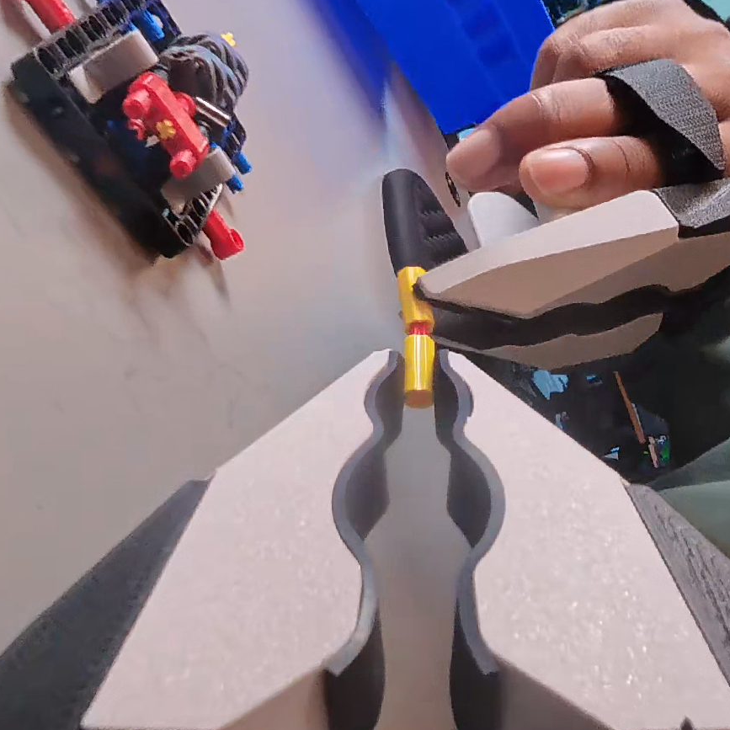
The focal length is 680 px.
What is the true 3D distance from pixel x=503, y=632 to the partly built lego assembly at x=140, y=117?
around 15.3 cm

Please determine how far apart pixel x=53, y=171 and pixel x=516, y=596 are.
around 15.4 cm

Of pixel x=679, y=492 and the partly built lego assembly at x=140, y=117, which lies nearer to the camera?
the partly built lego assembly at x=140, y=117

